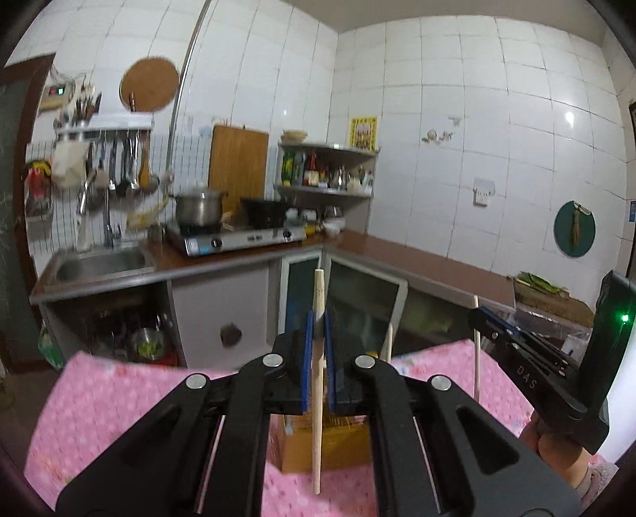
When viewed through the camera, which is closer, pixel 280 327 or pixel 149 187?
pixel 149 187

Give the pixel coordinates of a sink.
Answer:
[99,267]

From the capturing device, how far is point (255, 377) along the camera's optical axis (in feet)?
0.233

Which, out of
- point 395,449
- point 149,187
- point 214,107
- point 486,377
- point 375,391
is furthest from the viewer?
point 214,107

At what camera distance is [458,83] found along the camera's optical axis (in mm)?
1197

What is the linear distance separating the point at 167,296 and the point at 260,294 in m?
0.543

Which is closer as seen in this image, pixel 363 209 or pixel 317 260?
pixel 317 260

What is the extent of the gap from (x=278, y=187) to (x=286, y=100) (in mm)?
706

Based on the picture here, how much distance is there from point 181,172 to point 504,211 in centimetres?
197.9

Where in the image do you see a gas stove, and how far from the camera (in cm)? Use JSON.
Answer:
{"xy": [239, 239], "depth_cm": 110.0}

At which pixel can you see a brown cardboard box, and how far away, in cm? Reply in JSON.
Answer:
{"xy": [326, 449], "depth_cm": 22.3}

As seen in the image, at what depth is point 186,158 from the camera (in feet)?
4.023

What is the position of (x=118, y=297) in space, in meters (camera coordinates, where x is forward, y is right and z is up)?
(0.725, -0.793, -0.175)

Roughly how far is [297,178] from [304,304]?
0.902m

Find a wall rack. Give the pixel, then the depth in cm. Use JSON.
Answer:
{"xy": [119, 159], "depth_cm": 88.9}

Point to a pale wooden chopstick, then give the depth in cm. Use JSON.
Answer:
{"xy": [318, 398], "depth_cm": 10.3}

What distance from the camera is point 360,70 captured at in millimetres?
1678

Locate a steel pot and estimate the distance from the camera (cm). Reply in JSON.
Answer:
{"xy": [199, 207], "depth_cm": 102.3}

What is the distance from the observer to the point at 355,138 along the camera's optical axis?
1847 millimetres

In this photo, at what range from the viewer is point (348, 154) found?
1766 millimetres

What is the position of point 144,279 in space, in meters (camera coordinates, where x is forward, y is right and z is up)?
(0.729, -0.631, -0.095)

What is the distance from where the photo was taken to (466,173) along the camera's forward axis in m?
1.326

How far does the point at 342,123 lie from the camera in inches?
75.10
